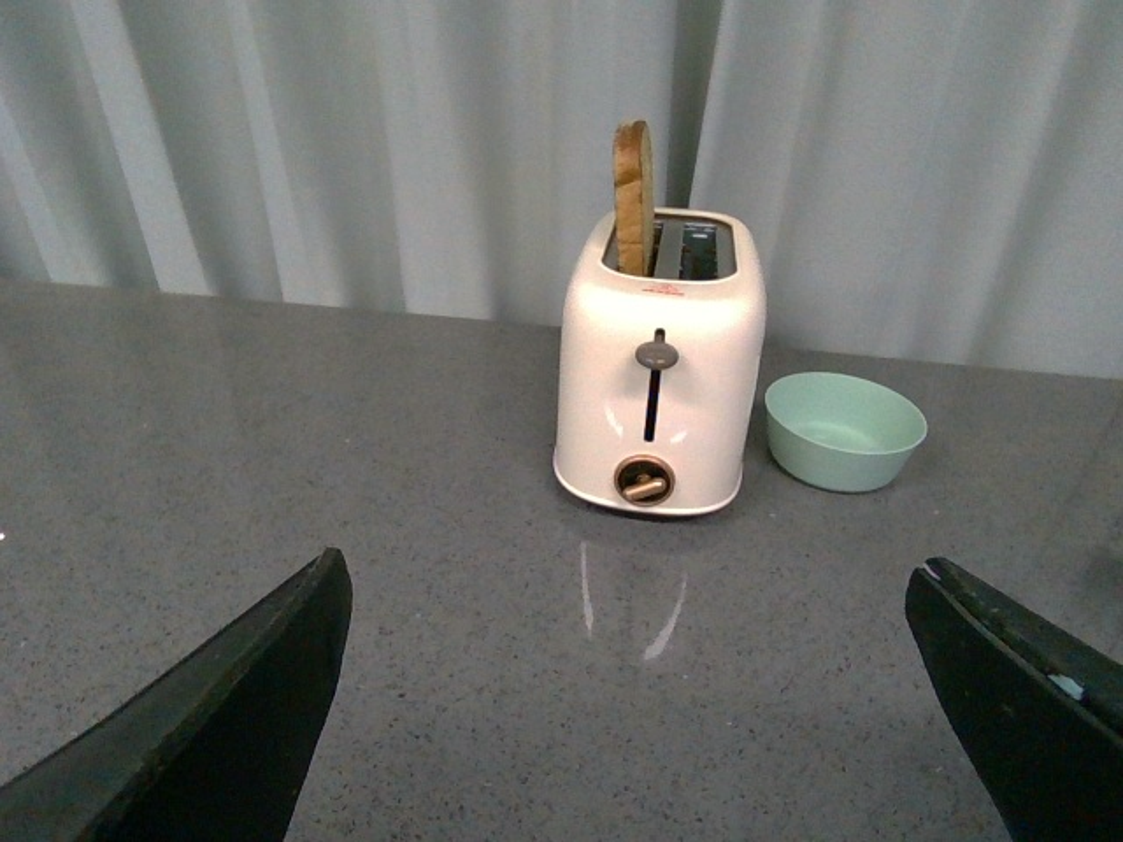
The real-world distance between the mint-green bowl at (844, 434) and the cream two-slot toaster at (660, 346) is approximately 26.8 centimetres.
The width across the cream two-slot toaster works out to 11.9 centimetres.
Of the two, the mint-green bowl and the cream two-slot toaster, the one nearest the camera is the cream two-slot toaster.
From the image, the width of the mint-green bowl is estimated at 11.0 centimetres.
